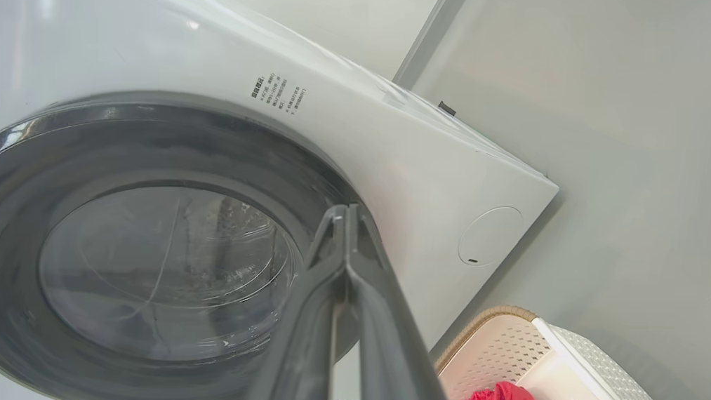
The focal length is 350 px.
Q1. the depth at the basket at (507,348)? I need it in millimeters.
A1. I'd say 476mm.

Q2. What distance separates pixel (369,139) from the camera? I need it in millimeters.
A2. The camera is 410mm from pixel (369,139).

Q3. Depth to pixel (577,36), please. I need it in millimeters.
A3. 629mm.

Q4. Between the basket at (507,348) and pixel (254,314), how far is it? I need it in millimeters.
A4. ~377mm

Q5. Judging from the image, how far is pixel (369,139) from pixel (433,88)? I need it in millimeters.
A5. I get 715mm.

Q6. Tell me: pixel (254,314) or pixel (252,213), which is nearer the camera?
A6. Pixel (252,213), by the look of it.

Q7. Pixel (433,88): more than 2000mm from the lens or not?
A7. no

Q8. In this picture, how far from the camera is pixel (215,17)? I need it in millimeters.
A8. About 329mm from the camera.

